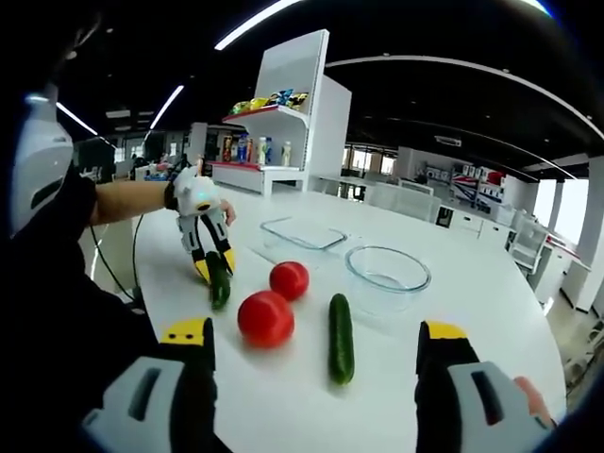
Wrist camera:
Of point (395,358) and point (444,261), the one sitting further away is point (444,261).
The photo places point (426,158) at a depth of 5.125 metres.
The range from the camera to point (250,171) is 1.146 metres.
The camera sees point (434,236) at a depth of 0.774 metres.
